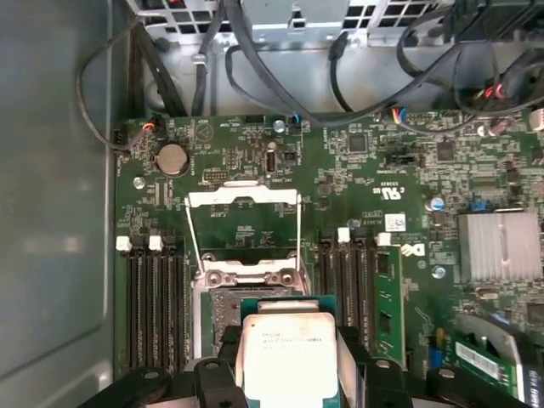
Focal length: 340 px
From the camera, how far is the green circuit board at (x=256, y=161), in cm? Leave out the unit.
22.5
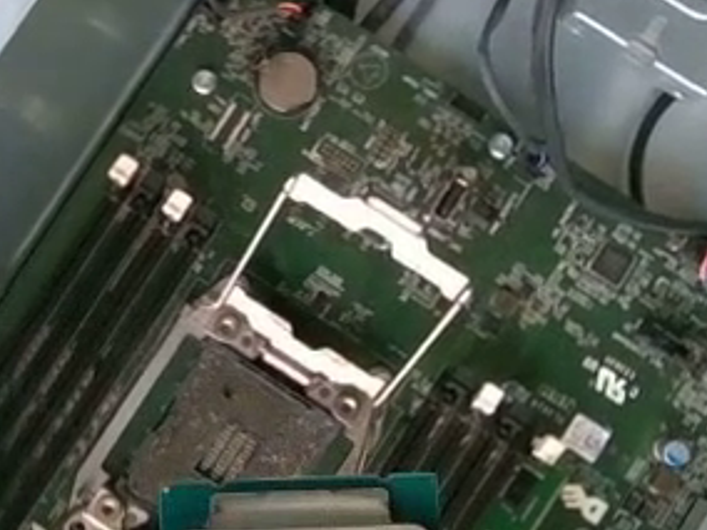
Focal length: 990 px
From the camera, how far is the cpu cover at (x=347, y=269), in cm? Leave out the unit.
32.9
